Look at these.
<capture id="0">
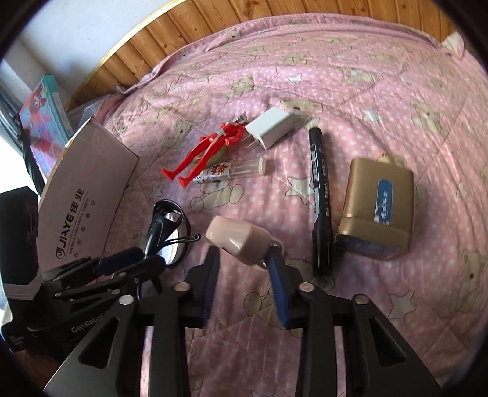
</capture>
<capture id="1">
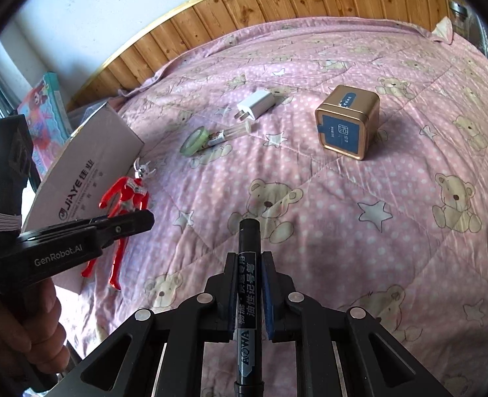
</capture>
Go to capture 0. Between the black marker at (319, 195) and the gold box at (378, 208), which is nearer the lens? The gold box is closest.
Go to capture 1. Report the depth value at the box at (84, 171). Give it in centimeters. 24.3 centimeters from the camera.
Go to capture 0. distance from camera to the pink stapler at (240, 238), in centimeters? The camera is 10.7 centimeters from the pink stapler at (240, 238).
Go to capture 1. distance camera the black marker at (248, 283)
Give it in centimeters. The black marker at (248, 283) sits about 9.8 centimeters away.
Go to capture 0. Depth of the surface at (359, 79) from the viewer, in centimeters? I'd say 18.2 centimeters.
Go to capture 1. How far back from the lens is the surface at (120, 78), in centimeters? 63.3 centimeters or so.
